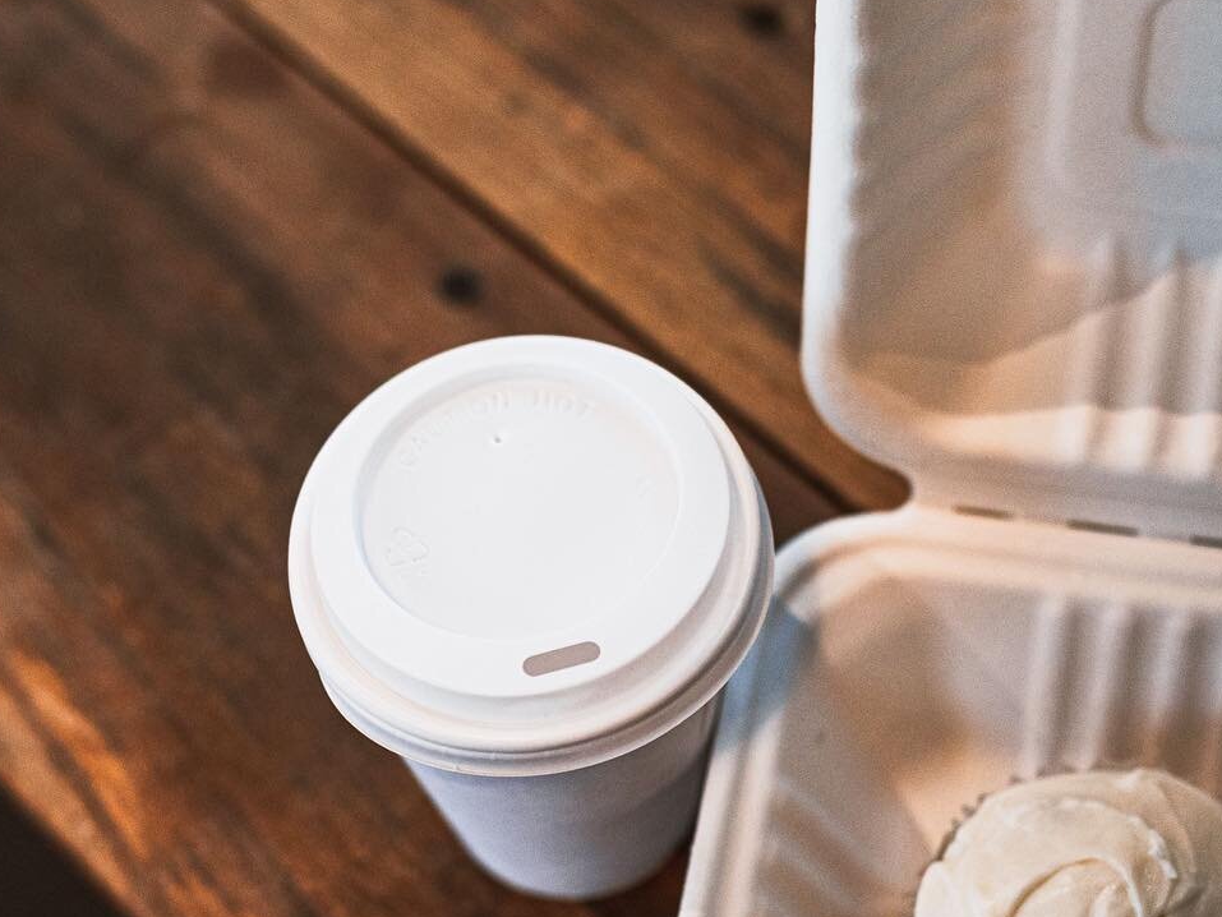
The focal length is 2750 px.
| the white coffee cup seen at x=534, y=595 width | 76 mm |
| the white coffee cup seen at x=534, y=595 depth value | 444 mm |
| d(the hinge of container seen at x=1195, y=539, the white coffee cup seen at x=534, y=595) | 131 mm |
